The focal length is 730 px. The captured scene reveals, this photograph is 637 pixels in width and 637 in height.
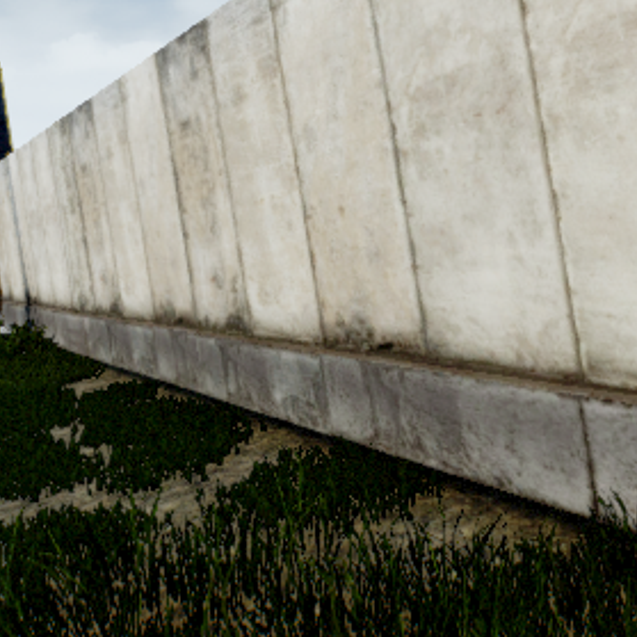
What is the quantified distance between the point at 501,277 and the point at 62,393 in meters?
7.23

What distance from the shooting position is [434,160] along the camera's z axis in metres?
4.30

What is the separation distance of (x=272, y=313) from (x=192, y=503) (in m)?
1.69

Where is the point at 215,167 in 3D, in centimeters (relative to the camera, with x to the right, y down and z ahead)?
(-97, -144, 678)

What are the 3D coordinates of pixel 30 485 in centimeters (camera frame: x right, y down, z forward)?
(-229, 127, 628)

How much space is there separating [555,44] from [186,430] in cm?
496

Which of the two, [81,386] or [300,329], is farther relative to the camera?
[81,386]

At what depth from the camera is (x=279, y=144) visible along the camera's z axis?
5.74m

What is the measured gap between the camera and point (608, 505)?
11.7 ft

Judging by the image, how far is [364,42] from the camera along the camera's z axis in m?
4.58

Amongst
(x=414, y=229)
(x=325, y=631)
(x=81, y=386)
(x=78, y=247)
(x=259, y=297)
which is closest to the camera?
(x=325, y=631)

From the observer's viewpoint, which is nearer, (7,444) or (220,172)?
(220,172)

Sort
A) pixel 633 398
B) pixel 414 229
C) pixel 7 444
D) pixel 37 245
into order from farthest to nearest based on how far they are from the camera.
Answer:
1. pixel 37 245
2. pixel 7 444
3. pixel 414 229
4. pixel 633 398

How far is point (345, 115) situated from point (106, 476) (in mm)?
3483

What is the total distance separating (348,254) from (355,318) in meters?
0.47

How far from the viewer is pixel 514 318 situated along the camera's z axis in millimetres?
4080

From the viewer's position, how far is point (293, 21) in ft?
17.1

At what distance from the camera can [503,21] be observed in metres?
3.61

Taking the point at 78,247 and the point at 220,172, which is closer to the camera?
the point at 220,172

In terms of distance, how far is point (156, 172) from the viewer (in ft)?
26.3

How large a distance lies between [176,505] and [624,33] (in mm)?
4300

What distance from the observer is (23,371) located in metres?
11.3

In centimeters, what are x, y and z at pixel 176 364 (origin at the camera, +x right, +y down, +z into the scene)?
(-158, 45, 849)
